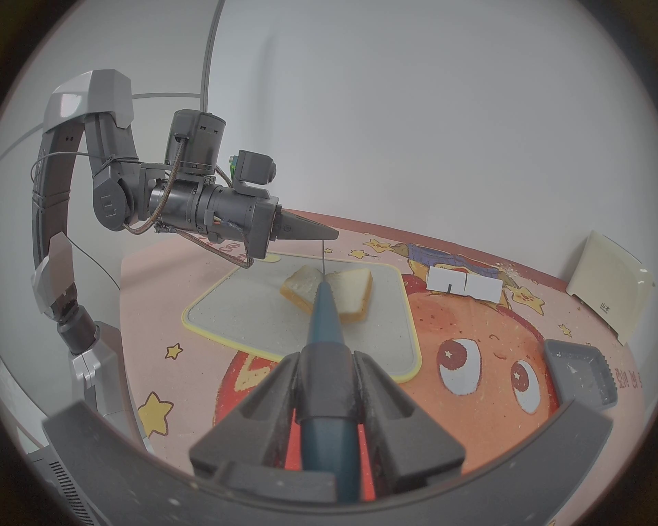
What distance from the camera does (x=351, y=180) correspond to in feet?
1.702

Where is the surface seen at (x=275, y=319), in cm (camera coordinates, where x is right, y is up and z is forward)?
(-5.6, -5.9, 18.0)

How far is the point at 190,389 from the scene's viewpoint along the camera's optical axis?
10.3cm

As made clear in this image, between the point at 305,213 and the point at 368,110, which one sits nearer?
the point at 368,110

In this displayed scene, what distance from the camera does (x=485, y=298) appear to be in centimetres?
20.0

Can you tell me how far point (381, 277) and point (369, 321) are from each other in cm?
9.6

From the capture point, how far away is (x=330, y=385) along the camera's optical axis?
6.3 centimetres

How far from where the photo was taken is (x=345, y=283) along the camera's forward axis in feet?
0.657

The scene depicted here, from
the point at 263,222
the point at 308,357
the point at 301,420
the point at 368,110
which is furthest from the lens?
the point at 368,110

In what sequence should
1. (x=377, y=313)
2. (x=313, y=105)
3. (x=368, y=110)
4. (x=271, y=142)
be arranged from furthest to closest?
(x=271, y=142)
(x=313, y=105)
(x=368, y=110)
(x=377, y=313)

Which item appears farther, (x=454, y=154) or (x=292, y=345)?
(x=454, y=154)

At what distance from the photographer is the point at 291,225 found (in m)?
0.189

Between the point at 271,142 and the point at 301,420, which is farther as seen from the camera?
the point at 271,142

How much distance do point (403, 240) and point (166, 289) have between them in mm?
484

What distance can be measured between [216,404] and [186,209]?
17.5cm

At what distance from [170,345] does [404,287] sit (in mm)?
291

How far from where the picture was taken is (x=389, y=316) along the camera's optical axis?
0.610 ft

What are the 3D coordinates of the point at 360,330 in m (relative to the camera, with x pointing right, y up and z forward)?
(0.032, -0.067, 0.169)

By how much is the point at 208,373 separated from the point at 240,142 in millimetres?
985

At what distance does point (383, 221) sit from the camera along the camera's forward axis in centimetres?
51.3

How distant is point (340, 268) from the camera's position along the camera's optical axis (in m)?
0.278

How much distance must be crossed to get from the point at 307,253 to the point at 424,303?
21.4cm

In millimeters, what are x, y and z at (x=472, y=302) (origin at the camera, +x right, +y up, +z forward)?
(205, -55, 207)
